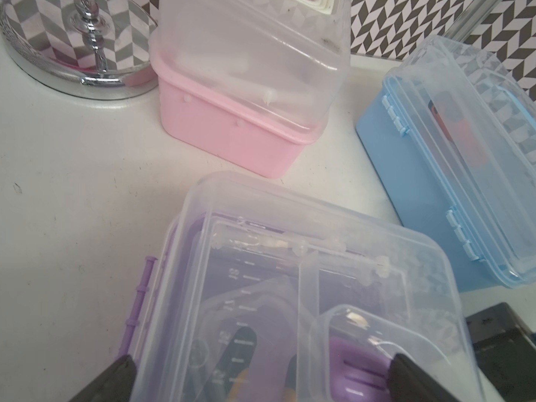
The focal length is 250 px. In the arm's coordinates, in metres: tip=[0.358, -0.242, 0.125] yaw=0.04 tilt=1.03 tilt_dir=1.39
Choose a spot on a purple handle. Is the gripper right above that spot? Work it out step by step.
Purple handle: at (151, 259)
Where the gripper would land: (193, 362)
Gap right in the image ≈ -0.042 m
Gap up in the image ≈ 0.068 m
Image right, in the arm's axes = (cos(yaw), sin(yaw)) = (cos(0.04), sin(0.04)) = (0.999, 0.040)
Image up, in the arm's axes = (-sin(yaw), cos(yaw)) = (-0.040, 0.999)
Move = gap right × image right + gap up × image up = -0.042 × (0.999, 0.040) + 0.068 × (-0.040, 0.999) = (-0.045, 0.066) m
Target = tip + move = (0.358, -0.242) + (-0.045, 0.066) = (0.313, -0.176) m
Length of the move = √((-0.045)² + 0.066²) = 0.080 m
Lined up (within 0.02 m)? 0.080 ≥ 0.02, so no
